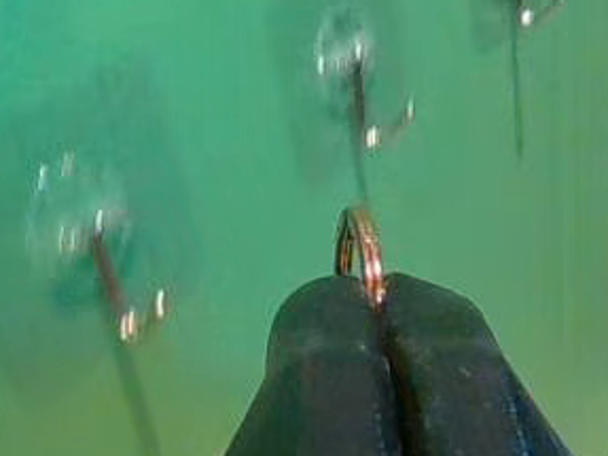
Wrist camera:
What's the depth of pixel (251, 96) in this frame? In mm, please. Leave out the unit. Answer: 198
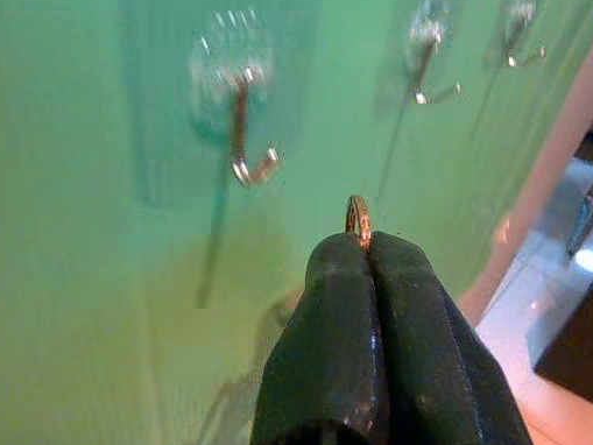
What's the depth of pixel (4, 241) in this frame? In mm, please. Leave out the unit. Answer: 89
